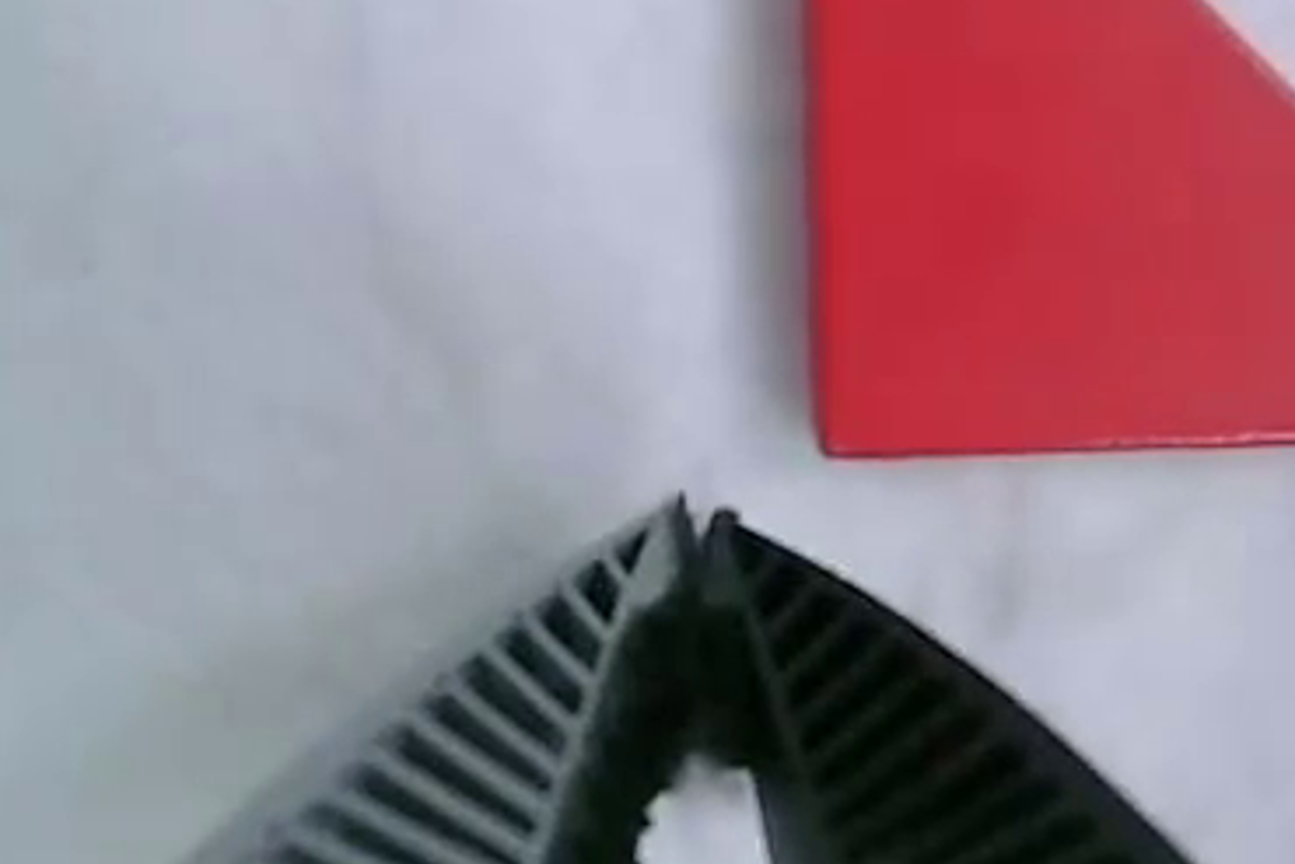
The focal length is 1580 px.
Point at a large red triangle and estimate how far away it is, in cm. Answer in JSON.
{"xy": [1097, 243], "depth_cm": 12.6}
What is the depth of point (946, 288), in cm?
12.5
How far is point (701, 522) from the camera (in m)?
0.130
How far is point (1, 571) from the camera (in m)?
0.126
